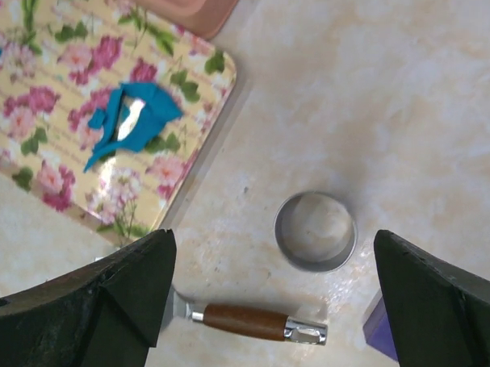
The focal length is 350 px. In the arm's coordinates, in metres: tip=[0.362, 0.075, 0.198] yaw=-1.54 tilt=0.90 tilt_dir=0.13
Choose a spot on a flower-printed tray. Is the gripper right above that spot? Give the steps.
Flower-printed tray: pixel (43, 49)
Where the gripper would land: (298, 216)
Offset right in the image ~ -0.262 m
Offset up in the image ~ 0.167 m
Image right, in the arm's axes = (cos(yaw), sin(yaw)) = (cos(-1.54), sin(-1.54)) = (0.031, -1.000)
Image up, in the arm's axes = (-sin(yaw), cos(yaw)) = (1.000, 0.031)
Move = offset right * image right + offset up * image up = -0.262 * (0.031, -1.000) + 0.167 * (1.000, 0.031) = (0.159, 0.267) m
Goal = tip + move = (0.362, 0.075) + (0.159, 0.267) = (0.521, 0.342) m
Length of the move = sqrt(0.159**2 + 0.267**2) = 0.311 m
Lined up (within 0.02 m)? 0.311 >= 0.02, so no
